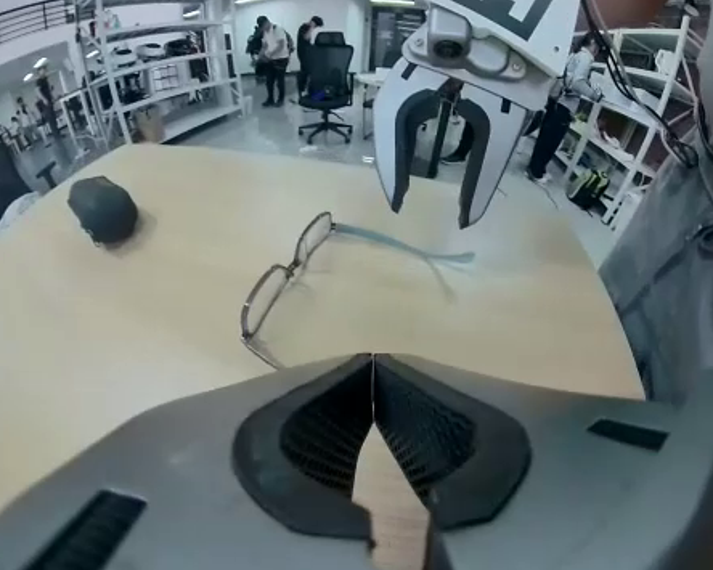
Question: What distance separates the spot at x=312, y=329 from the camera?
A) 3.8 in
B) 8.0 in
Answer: B) 8.0 in

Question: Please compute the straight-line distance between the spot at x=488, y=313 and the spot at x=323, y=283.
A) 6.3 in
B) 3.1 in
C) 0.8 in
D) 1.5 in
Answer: A) 6.3 in

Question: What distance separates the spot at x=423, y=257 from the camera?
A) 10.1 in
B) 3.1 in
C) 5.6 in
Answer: A) 10.1 in

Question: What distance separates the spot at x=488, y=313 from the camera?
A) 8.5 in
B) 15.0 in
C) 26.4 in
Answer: A) 8.5 in

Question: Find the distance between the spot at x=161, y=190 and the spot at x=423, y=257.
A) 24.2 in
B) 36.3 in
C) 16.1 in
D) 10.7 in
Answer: C) 16.1 in

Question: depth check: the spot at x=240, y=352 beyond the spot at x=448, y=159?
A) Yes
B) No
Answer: B) No

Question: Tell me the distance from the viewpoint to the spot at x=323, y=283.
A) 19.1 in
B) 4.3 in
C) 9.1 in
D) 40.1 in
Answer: C) 9.1 in

